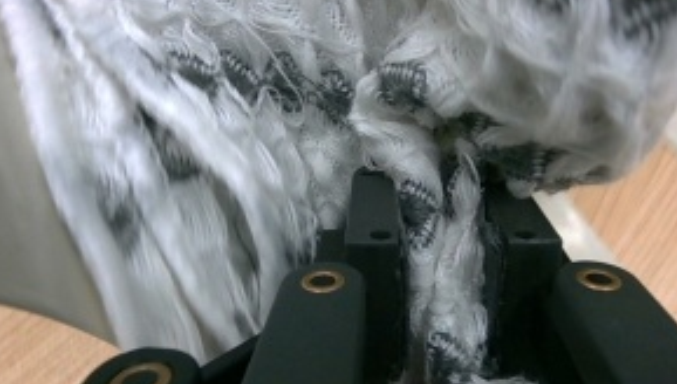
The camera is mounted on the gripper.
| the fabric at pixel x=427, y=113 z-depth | 3.5 in. |
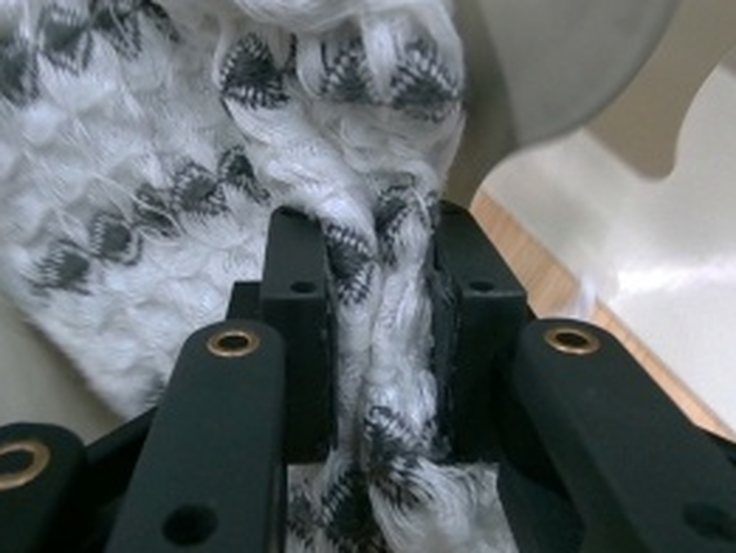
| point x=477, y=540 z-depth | 3.4 in. |
